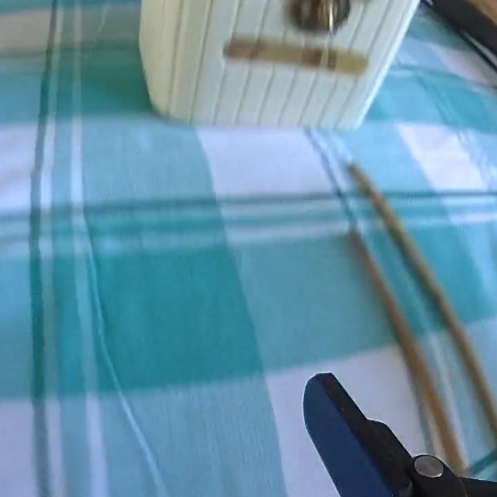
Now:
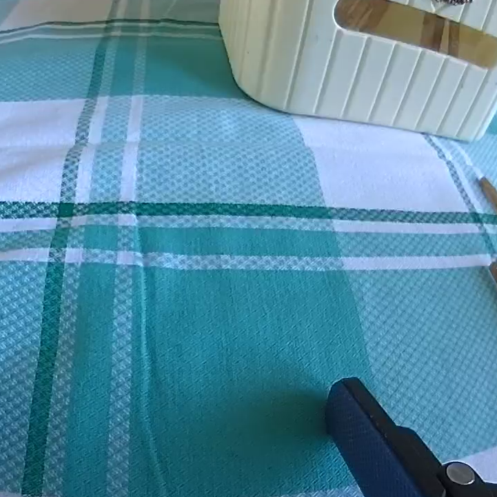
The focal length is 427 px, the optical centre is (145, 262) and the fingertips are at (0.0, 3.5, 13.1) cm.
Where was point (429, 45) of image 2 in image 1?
[301, 67]
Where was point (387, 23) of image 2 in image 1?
[266, 54]
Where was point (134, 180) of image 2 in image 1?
[80, 188]
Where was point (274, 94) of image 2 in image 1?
[180, 111]
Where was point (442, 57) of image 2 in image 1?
[313, 74]
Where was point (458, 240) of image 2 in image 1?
[321, 214]
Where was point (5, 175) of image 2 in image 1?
out of view
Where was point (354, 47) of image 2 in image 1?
[239, 77]
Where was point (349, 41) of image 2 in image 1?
[235, 71]
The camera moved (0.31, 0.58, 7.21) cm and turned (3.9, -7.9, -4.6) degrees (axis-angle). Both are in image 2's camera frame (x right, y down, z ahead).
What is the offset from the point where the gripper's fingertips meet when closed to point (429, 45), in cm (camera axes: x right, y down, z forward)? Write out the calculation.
Same point in image 1: (301, 67)
Lens distortion: too large to triangulate
Depth by eye ≈ 14.3 cm
Right of the camera ≈ 12.9 cm
Down from the camera ≈ -9.8 cm
Offset = (right, down, depth) - fingertips = (12.9, -9.8, 14.3) - (0.0, 3.5, 13.1) = (12.9, -13.3, 1.2) cm
Is that point where the fingertips would close? no
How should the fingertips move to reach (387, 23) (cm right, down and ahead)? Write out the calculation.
Same point in image 1: (266, 54)
Lens distortion: too large to triangulate
Depth by eye ≈ 13.9 cm
Right of the camera ≈ 10.3 cm
Down from the camera ≈ -10.2 cm
Offset = (right, down, depth) - fingertips = (10.3, -10.2, 13.9) - (0.0, 3.5, 13.1) = (10.3, -13.7, 0.8) cm
Is that point where the fingertips would close? no
